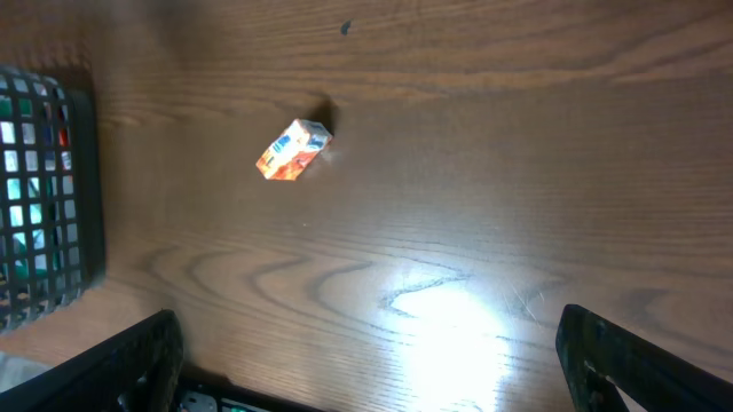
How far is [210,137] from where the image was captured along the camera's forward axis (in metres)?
0.499

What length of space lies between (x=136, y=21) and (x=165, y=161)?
0.672ft

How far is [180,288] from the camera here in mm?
554

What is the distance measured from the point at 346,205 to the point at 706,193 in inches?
12.89

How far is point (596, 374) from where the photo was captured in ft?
0.265

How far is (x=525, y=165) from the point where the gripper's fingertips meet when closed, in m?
0.309

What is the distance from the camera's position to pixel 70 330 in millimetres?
677

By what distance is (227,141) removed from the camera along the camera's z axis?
48.8 cm

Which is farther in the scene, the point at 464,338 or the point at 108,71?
the point at 108,71

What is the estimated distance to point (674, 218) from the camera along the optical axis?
312 millimetres

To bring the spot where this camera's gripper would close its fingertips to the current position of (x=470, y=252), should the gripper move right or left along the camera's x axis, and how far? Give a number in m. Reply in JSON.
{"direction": "right", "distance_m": 0.110}

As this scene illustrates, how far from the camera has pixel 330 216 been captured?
44.1 centimetres

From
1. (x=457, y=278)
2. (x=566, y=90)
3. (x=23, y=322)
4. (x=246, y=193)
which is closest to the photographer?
(x=566, y=90)

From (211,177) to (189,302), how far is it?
19.4 centimetres

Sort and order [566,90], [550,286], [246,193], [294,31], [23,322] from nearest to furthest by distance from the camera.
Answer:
[566,90] < [550,286] < [294,31] < [246,193] < [23,322]

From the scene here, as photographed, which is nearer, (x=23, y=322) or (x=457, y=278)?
(x=457, y=278)

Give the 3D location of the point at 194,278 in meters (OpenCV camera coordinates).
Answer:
(-0.246, 0.108, 0.540)

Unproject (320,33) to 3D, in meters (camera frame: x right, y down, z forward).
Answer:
(-0.049, -0.193, 0.420)

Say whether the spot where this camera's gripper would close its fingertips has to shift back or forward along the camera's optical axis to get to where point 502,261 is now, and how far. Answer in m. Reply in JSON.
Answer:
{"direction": "forward", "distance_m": 0.276}

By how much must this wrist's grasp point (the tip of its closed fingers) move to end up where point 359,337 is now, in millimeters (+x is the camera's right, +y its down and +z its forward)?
(-5, 124, 349)

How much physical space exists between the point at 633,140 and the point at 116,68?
0.667 metres

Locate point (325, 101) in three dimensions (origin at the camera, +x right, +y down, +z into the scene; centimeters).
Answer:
(-4.3, -11.8, 42.6)

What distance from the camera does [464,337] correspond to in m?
0.394

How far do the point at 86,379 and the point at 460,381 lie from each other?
40.3 centimetres

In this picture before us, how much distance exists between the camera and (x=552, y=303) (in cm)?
35.7

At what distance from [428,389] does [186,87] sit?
1.618 ft

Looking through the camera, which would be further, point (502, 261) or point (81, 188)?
point (81, 188)
